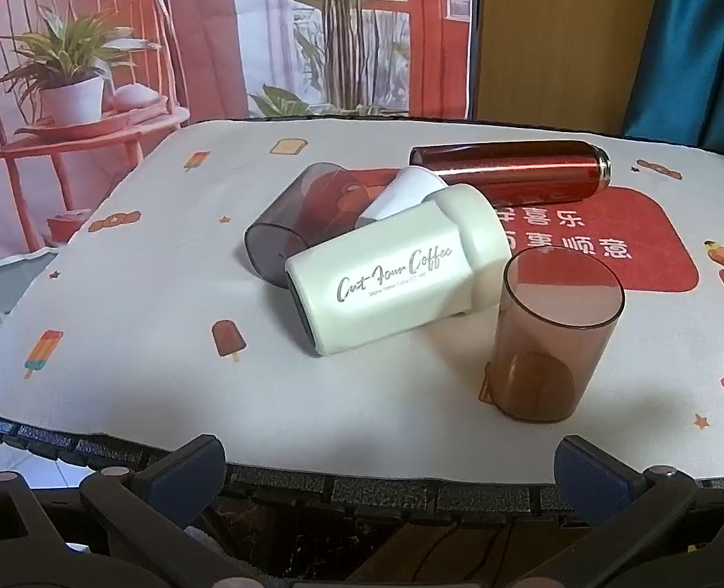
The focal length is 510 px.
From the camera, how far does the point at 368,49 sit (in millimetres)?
780

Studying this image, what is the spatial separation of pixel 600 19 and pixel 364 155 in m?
0.399

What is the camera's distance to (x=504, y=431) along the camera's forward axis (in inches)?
11.69

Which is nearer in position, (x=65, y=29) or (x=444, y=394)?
(x=444, y=394)

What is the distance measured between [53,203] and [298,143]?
65.0 cm

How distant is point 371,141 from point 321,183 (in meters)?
0.215

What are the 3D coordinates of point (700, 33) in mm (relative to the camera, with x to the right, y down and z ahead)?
(421, -340, 481)

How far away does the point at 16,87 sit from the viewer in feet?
2.443

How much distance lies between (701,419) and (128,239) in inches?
20.42

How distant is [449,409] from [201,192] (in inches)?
14.40

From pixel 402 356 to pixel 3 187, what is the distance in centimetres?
99.3

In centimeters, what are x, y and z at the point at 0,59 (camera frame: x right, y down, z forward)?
(-67.8, -44.5, 70.0)

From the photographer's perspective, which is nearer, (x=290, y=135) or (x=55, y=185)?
(x=290, y=135)

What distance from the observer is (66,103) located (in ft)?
2.573

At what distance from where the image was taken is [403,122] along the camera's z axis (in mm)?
645

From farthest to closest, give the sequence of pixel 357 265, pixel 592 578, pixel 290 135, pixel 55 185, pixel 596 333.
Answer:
pixel 55 185, pixel 290 135, pixel 357 265, pixel 596 333, pixel 592 578

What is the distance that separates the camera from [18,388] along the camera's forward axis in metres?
0.331

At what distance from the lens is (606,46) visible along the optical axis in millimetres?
603

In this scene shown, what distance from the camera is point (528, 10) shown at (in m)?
0.664

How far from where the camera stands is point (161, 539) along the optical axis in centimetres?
6.9

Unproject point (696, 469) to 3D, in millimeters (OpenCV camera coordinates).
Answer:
(212, 110, 260)

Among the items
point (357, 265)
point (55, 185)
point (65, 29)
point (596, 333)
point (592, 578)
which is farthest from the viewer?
point (55, 185)
